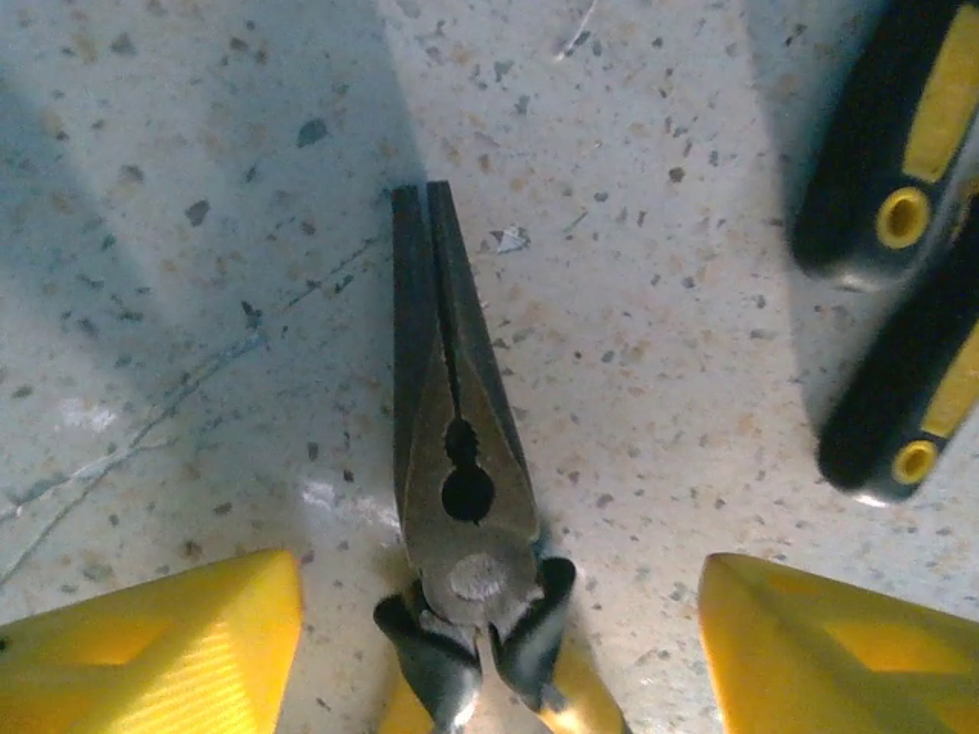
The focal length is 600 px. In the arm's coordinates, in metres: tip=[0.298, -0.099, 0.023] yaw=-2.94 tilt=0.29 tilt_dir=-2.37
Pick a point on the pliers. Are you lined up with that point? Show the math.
Pliers: at (459, 459)
Where the gripper would land: (496, 582)
Error right in the picture: about -0.005 m
Error up in the picture: about 0.021 m
Picture right, in the arm's axes = (cos(yaw), sin(yaw)) = (cos(-2.94), sin(-2.94)) = (-0.980, -0.200)
Picture up, in the arm's axes = (-sin(yaw), cos(yaw)) = (0.200, -0.980)
Move = error right * picture right + error up * picture up = -0.005 * (-0.980, -0.200) + 0.021 * (0.200, -0.980) = (0.009, -0.020) m
New position = tip + move = (0.298, -0.099) + (0.009, -0.020) = (0.307, -0.119) m
Distance to move = sqrt(0.009^2 + (-0.020)^2) = 0.022 m
Lined up (within 0.02 m)? 0.022 >= 0.02, so no
